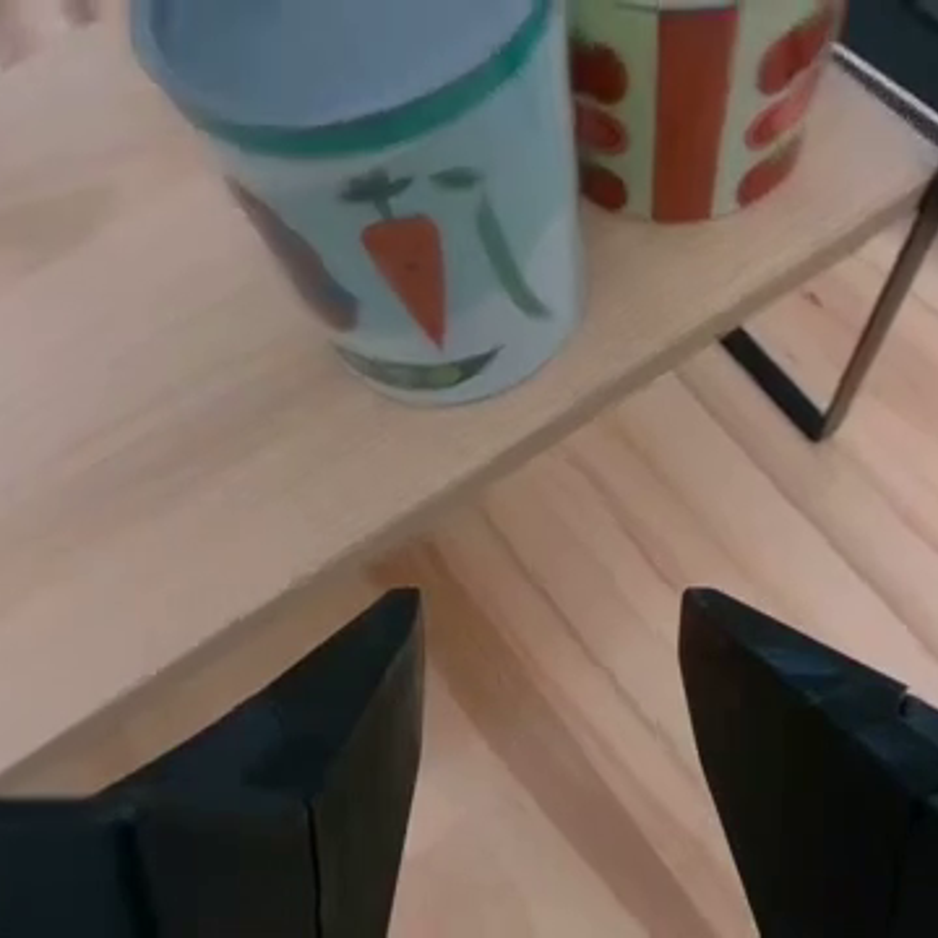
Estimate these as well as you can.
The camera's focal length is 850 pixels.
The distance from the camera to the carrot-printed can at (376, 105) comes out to 11.1 centimetres.
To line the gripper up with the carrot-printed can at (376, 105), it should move 2.5 centimetres to the left and 6.2 centimetres up.
